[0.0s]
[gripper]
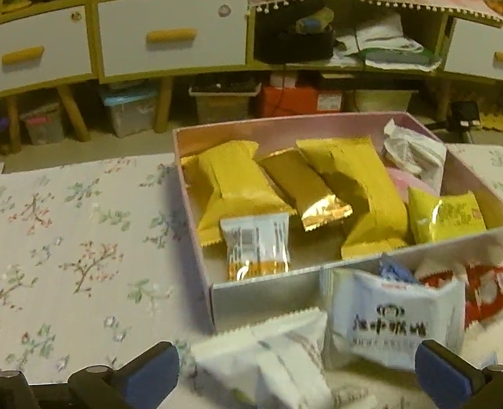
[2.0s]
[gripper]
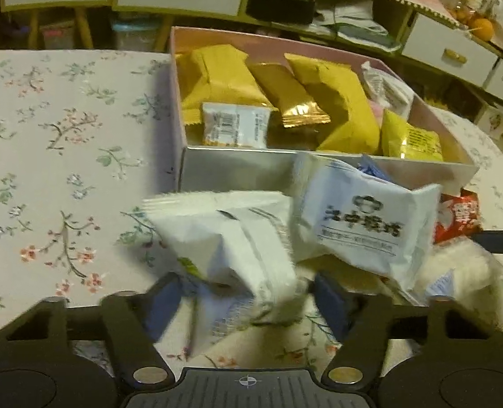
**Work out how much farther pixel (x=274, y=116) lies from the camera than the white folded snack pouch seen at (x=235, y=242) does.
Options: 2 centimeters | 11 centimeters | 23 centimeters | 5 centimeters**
11 centimeters

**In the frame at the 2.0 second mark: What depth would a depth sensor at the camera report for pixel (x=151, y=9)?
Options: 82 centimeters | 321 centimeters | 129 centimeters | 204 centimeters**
82 centimeters

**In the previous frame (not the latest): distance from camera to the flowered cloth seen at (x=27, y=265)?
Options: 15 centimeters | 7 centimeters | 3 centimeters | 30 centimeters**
30 centimeters

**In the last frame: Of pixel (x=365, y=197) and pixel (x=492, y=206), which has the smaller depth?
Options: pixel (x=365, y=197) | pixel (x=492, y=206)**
pixel (x=365, y=197)

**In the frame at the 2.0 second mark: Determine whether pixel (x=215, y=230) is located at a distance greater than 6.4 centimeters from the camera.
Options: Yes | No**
Yes

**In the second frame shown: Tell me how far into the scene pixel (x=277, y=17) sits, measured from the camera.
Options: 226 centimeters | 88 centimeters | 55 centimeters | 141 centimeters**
88 centimeters

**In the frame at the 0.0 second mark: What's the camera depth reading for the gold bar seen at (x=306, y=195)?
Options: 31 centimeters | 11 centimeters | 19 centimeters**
31 centimeters

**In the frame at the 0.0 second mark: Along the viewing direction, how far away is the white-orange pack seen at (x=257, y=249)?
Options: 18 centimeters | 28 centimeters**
28 centimeters

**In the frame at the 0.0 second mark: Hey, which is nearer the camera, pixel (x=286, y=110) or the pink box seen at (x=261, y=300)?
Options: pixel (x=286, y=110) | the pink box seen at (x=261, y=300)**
the pink box seen at (x=261, y=300)

